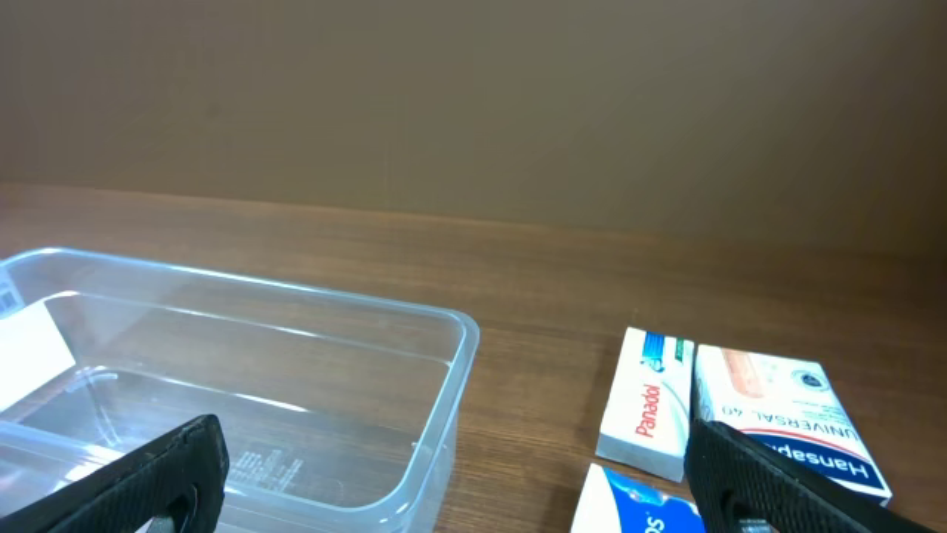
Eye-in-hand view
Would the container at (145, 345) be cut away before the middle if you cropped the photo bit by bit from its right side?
no

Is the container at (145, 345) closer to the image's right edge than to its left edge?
no

